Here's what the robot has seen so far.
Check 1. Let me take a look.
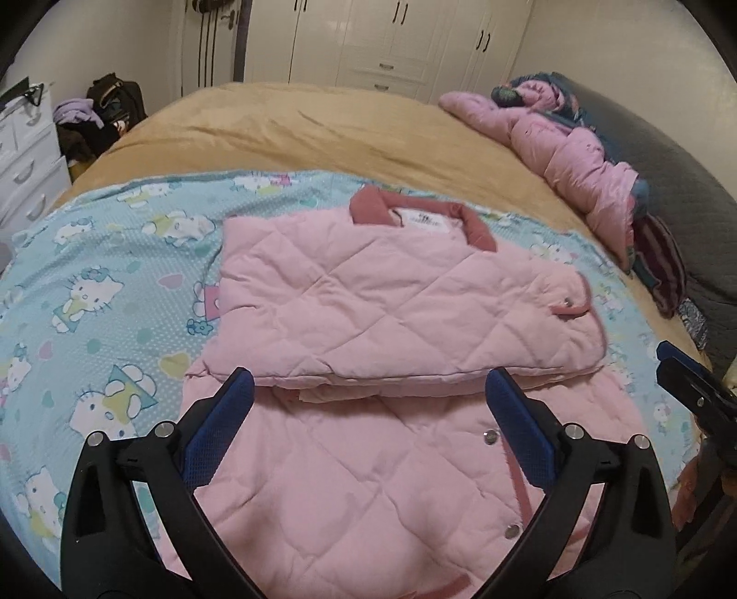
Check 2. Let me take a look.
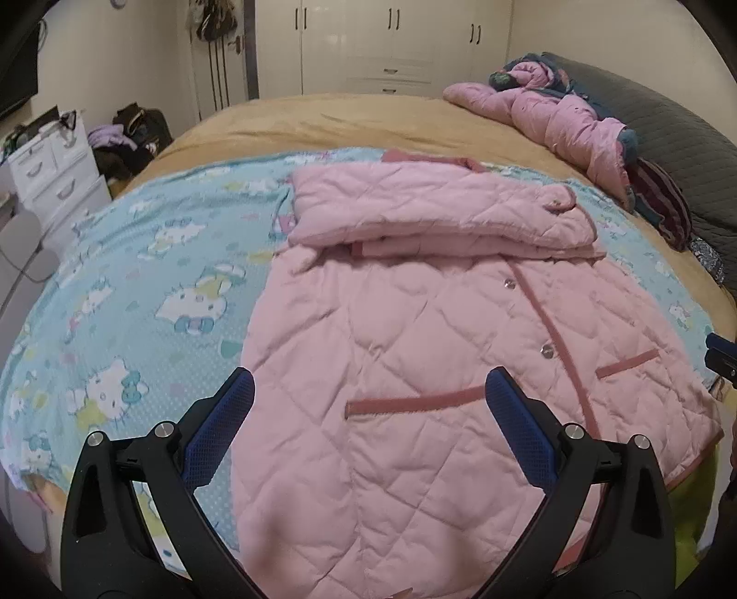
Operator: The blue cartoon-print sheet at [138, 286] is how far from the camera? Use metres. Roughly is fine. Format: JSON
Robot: {"estimate_m": 0.29}
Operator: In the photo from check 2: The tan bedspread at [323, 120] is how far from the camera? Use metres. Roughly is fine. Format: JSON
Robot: {"estimate_m": 0.87}
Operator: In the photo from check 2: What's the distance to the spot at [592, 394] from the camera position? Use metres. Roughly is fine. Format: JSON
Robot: {"estimate_m": 0.19}
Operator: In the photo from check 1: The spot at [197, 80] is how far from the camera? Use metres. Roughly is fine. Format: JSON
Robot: {"estimate_m": 1.85}
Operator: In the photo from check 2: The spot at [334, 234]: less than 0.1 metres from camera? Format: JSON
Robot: {"estimate": false}
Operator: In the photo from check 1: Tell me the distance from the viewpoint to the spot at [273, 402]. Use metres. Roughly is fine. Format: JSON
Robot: {"estimate_m": 0.21}
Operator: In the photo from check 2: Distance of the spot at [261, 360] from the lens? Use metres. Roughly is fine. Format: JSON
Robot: {"estimate_m": 0.21}
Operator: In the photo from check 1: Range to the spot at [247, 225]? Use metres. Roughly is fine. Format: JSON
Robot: {"estimate_m": 0.28}
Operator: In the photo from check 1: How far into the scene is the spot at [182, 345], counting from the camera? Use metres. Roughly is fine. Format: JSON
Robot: {"estimate_m": 0.24}
